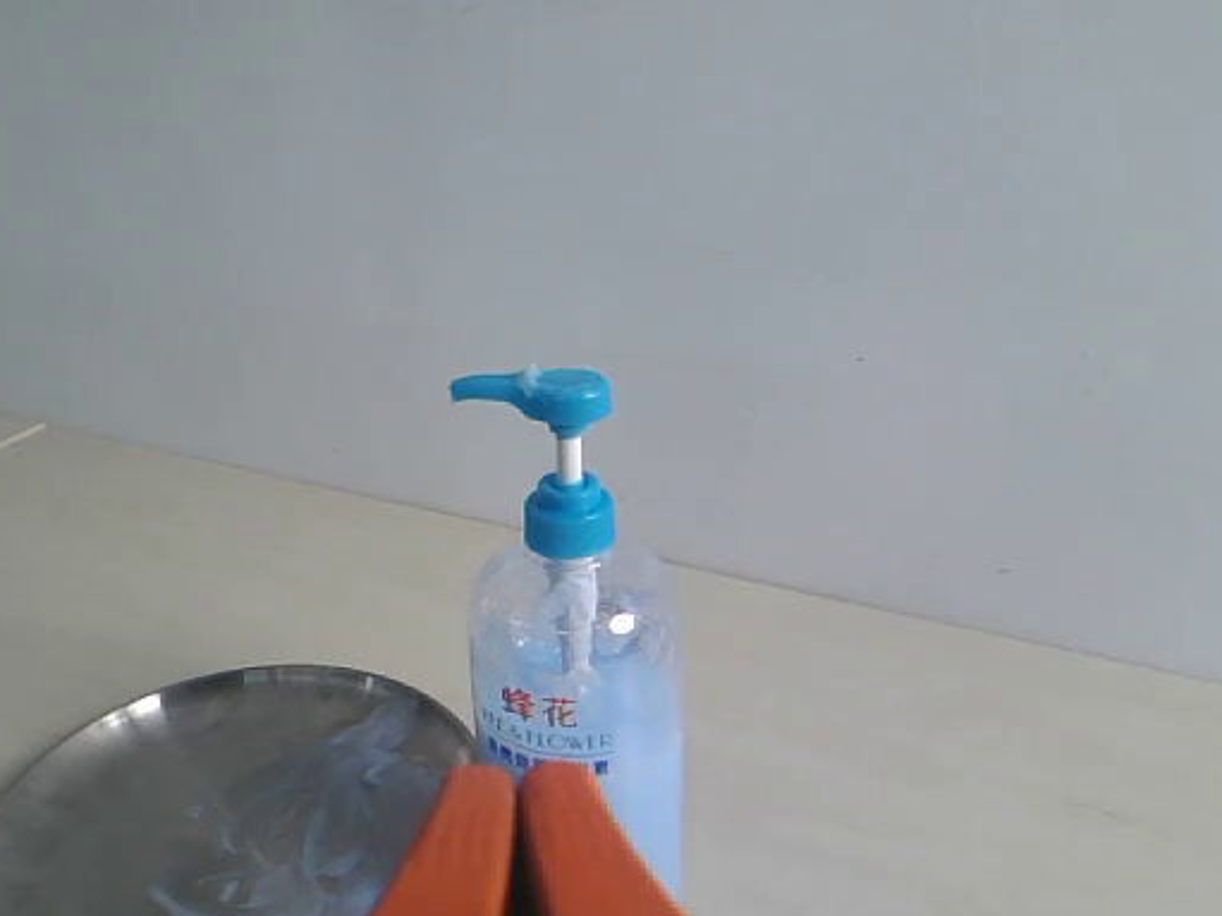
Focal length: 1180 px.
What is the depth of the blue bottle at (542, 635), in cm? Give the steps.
Physical size ≈ 8.0 cm
Opposite edges: (471, 640), (674, 626)
Size in the image = √((674 - 471)² + (640 - 626)²) = 203 px
Depth = focal length · physical size / size in the image = 1180 · 8.0 / 203 = 46.5 cm
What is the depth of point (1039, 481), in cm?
66.7
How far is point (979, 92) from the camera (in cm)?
59.0
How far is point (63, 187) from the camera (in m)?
0.95
